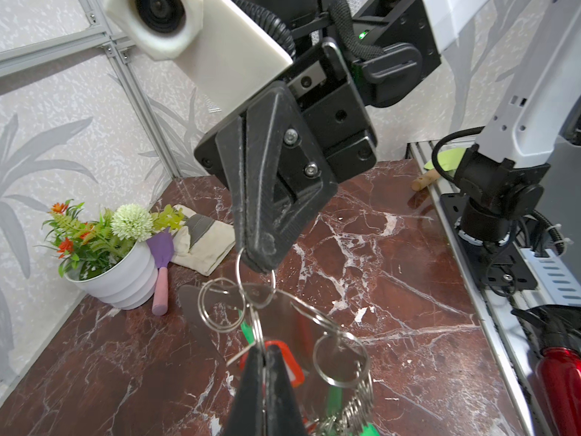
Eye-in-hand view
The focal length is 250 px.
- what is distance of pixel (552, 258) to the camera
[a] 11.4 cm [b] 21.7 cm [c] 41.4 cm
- c
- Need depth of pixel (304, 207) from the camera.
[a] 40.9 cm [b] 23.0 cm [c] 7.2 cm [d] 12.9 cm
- d
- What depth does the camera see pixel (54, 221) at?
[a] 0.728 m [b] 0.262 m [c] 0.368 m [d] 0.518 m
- c
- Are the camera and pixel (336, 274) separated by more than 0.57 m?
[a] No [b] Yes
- a
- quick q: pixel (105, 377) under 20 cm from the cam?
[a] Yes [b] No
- b
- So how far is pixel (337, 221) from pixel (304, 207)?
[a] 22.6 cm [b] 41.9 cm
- b
